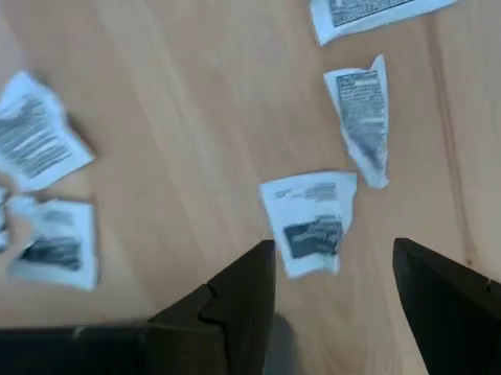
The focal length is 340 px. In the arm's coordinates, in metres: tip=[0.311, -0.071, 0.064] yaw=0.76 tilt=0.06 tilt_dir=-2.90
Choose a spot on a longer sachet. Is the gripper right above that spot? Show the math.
Longer sachet: pixel (361, 119)
Going straight down, the gripper lands at: (328, 187)
Offset right in the picture ≈ 0.015 m
Offset up in the picture ≈ 0.034 m
Picture right, in the arm's axes = (cos(yaw), sin(yaw)) = (cos(0.76), sin(0.76)) = (0.725, 0.689)
Picture up, in the arm's axes = (-sin(yaw), cos(yaw)) = (-0.689, 0.725)
Move = offset right × picture right + offset up × picture up = 0.015 × (0.725, 0.689) + 0.034 × (-0.689, 0.725) = (-0.013, 0.035) m
Target = tip + move = (0.311, -0.071) + (-0.013, 0.035) = (0.298, -0.036) m
Distance to move = √((-0.013)² + 0.035²) = 0.037 m
Lined up (within 0.02 m)? 0.037 ≥ 0.02, so no
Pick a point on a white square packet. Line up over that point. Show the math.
White square packet: pixel (309, 218)
Going straight down, the gripper lands at: (328, 187)
Offset right in the picture ≈ -0.010 m
Offset up in the picture ≈ -0.018 m
Picture right, in the arm's axes = (cos(yaw), sin(yaw)) = (cos(0.76), sin(0.76)) = (0.725, 0.689)
Picture up, in the arm's axes = (-sin(yaw), cos(yaw)) = (-0.689, 0.725)
Move = offset right × picture right + offset up × picture up = -0.010 × (0.725, 0.689) + (-0.018) × (-0.689, 0.725) = (0.005, -0.020) m
Target = tip + move = (0.311, -0.071) + (0.005, -0.020) = (0.316, -0.091) m
Distance to move = √(0.005² + (-0.020)²) = 0.021 m
Lined up already (within 0.02 m)? 0.021 ≥ 0.02, so no
